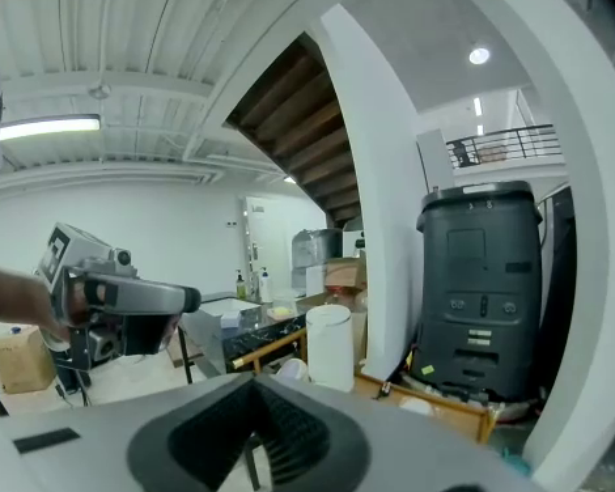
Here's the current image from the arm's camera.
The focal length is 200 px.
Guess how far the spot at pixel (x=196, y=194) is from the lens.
It's about 120.7 inches away.

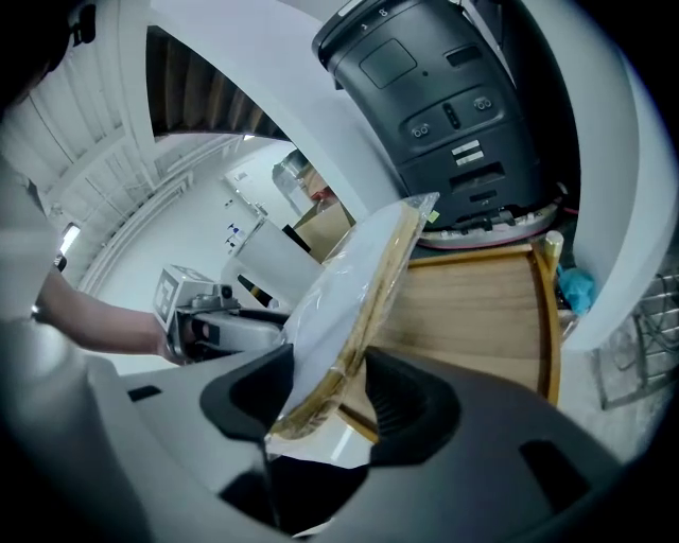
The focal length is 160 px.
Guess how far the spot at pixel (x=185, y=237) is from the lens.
It's about 88.4 inches away.

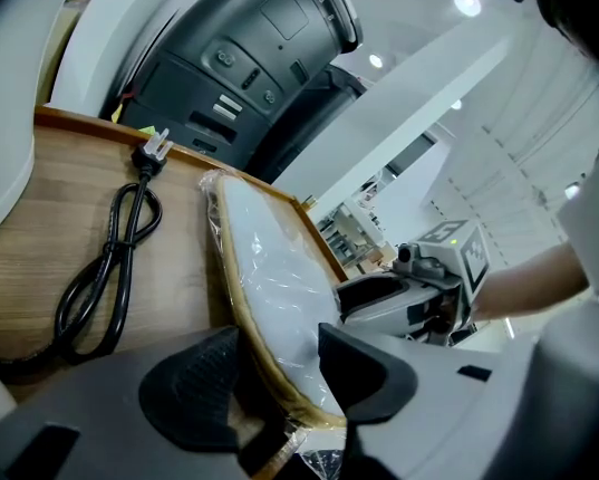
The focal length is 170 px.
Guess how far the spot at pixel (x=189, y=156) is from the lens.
It's about 6.6 inches away.

